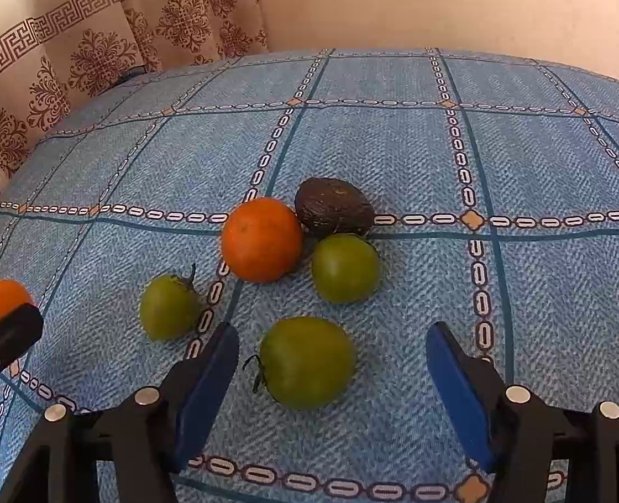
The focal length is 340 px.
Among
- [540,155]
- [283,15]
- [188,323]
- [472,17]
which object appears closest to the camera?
[188,323]

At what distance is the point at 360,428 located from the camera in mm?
115

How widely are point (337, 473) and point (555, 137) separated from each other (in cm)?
25.1

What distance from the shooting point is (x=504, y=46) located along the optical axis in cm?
72.5

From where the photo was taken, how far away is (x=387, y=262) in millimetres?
159

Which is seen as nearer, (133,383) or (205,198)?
(133,383)

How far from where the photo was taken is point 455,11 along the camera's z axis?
27.62 inches

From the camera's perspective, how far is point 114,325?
0.525ft

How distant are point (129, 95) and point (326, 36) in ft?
2.401

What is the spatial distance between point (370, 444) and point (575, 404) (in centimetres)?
8.6

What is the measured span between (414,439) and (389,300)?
61mm

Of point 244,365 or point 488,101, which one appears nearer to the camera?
point 244,365

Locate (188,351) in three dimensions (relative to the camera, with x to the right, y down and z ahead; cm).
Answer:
(-5.7, 4.6, 14.6)

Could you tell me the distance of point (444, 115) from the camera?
227mm

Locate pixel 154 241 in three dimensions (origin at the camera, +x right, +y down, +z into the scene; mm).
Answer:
(-94, -6, 191)

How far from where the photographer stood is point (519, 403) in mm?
65

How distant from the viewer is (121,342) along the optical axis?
154 mm

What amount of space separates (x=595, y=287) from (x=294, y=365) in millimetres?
147

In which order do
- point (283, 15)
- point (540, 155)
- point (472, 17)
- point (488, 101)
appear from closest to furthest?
point (540, 155) → point (488, 101) → point (472, 17) → point (283, 15)

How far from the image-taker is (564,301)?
123 mm

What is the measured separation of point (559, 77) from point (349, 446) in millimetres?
383

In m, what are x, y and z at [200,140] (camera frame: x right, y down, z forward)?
(-0.087, -0.087, 0.248)

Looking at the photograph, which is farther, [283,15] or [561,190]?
[283,15]
